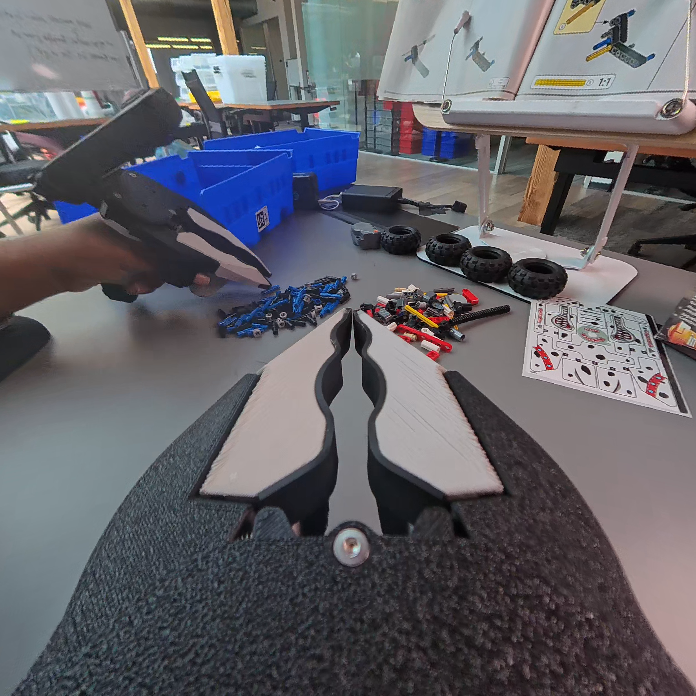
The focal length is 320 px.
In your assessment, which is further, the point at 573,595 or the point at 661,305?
the point at 661,305

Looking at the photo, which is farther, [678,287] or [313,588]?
[678,287]

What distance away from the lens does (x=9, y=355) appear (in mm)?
289

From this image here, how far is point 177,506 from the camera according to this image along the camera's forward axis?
6.2 centimetres

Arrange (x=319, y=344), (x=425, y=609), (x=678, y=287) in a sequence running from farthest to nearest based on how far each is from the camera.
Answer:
(x=678, y=287)
(x=319, y=344)
(x=425, y=609)

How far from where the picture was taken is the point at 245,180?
0.425m

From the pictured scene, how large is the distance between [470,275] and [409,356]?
0.294 meters

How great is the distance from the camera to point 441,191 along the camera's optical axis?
3.148 meters

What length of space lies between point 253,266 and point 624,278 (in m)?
0.419

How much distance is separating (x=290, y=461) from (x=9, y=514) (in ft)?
0.755

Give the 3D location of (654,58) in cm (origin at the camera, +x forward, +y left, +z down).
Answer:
(22.1, -22.2, -21.0)

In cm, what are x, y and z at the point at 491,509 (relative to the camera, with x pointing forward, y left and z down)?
(6.1, -2.8, 3.1)

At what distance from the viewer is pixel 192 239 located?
29.9cm

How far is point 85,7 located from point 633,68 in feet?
8.553

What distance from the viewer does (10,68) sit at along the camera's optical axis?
1592 millimetres

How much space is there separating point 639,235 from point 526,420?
2761 mm

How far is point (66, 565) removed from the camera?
168 mm

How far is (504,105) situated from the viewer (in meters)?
0.283

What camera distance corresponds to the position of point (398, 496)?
2.82 inches

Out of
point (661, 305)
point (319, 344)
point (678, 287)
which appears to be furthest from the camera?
point (678, 287)

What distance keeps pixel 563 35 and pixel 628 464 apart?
1.117 ft

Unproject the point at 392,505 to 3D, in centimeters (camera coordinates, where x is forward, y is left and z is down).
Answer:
(7.5, -1.0, 3.7)

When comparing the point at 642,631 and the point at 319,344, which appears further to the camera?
the point at 319,344
